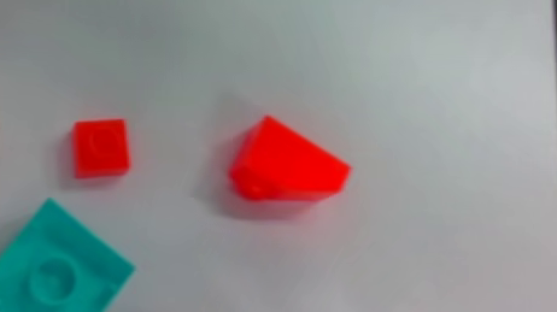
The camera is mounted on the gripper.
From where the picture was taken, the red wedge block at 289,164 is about 9.0 inches away.
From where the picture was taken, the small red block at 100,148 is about 8.7 inches away.
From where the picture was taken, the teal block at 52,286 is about 8.1 inches away.
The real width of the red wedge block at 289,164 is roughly 1.2 inches.
